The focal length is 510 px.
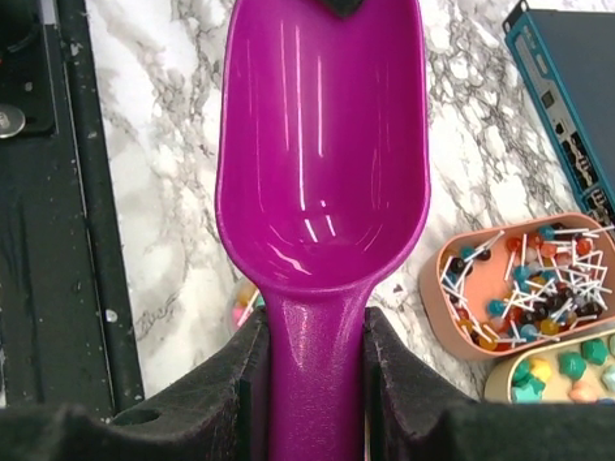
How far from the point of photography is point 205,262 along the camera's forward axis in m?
0.40

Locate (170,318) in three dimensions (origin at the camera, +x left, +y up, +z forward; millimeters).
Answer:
(100, -65, 379)

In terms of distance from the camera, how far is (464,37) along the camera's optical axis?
1.873 ft

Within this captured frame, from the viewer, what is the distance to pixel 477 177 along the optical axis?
1.624 feet

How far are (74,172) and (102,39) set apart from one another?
0.13 metres

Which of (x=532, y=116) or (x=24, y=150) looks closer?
(x=24, y=150)

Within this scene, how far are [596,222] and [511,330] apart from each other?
16.1 cm

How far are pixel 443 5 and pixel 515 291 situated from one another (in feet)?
1.14

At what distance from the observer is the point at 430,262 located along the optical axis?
1.384 feet

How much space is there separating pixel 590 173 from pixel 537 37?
0.16 m

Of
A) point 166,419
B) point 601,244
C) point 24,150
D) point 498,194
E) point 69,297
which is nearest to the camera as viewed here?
point 166,419

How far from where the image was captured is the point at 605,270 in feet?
1.45

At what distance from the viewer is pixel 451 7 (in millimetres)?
586

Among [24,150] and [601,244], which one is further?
[601,244]

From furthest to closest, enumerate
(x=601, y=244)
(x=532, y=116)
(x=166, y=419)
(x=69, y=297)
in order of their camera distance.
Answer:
(x=532, y=116)
(x=601, y=244)
(x=69, y=297)
(x=166, y=419)

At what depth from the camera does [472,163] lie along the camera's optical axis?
1.642ft

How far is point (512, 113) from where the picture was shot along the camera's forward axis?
54.1 cm

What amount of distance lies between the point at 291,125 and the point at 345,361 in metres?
0.08

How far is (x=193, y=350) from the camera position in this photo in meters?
0.37

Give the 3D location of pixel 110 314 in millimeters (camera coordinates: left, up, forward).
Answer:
(141, -60, 373)

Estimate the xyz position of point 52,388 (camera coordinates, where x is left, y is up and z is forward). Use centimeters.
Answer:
(16.8, -10.5, 34.5)

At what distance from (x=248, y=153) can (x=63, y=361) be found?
27.3 cm

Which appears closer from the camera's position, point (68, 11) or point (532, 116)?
point (68, 11)
